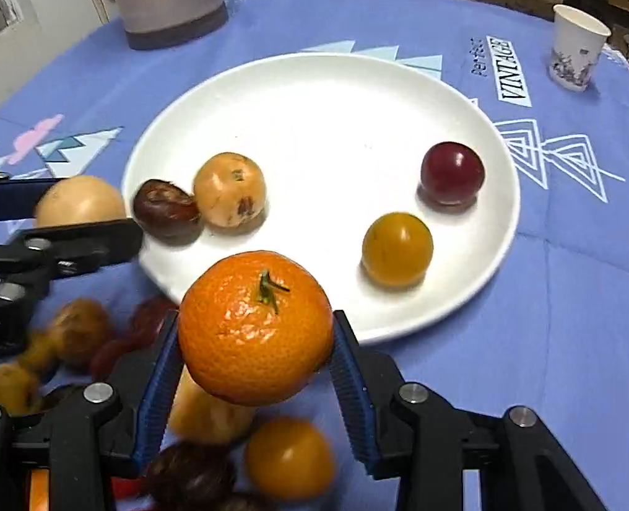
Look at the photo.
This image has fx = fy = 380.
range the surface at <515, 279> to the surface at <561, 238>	5.7cm.
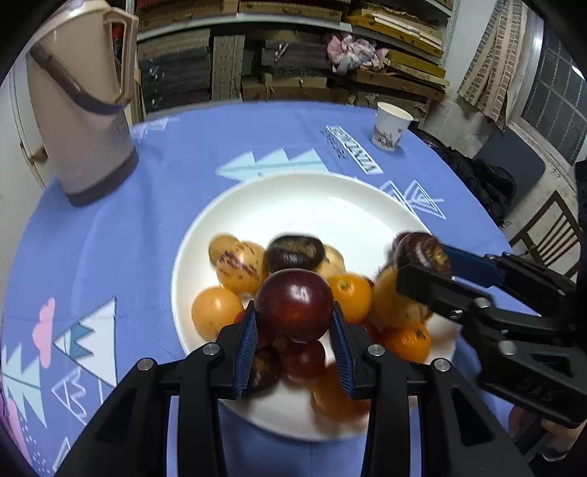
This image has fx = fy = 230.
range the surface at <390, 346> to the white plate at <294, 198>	17.9cm.
